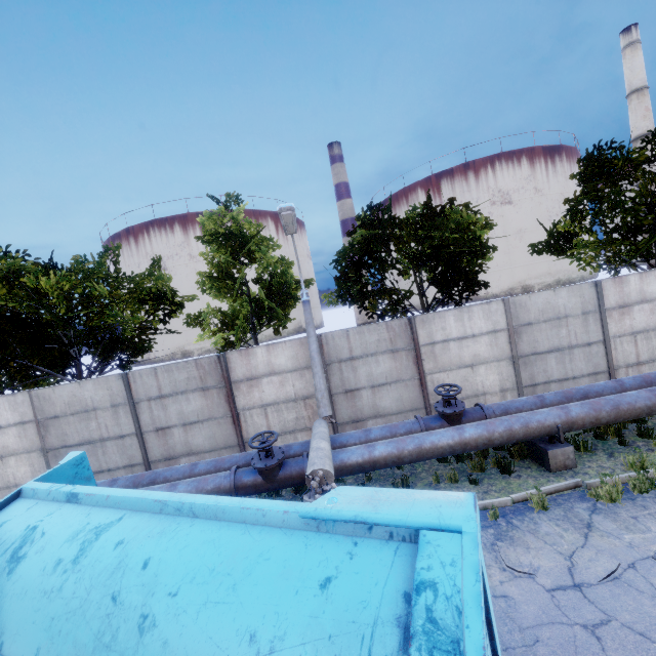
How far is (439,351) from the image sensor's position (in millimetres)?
9992

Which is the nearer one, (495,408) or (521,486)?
(521,486)

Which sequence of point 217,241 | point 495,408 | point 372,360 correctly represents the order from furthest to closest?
point 217,241
point 372,360
point 495,408

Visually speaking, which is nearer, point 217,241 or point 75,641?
point 75,641

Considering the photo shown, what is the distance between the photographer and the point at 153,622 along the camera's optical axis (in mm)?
2375

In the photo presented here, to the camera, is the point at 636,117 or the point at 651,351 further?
the point at 636,117

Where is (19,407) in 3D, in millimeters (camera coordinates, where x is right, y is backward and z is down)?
(-9229, -9828, 2380)

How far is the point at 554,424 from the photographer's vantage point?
7.08 metres

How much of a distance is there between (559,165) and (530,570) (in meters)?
91.6

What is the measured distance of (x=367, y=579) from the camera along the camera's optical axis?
2092 millimetres

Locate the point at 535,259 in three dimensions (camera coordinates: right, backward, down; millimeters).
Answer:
(45325, -71625, -14885)

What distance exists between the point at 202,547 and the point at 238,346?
1301cm

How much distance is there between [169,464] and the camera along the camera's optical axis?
9.98 m

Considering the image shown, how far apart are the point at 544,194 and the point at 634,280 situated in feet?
252

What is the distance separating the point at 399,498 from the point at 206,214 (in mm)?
15104

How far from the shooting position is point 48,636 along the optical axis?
2672 millimetres

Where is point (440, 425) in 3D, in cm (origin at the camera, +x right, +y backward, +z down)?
(274, -800, 239)

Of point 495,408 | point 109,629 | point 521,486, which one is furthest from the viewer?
point 495,408

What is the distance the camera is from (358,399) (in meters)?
10.0

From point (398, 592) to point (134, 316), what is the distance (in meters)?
14.4

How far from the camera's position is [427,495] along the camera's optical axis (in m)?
2.49

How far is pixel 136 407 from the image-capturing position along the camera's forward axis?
9.78 m

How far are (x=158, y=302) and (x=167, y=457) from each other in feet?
22.2
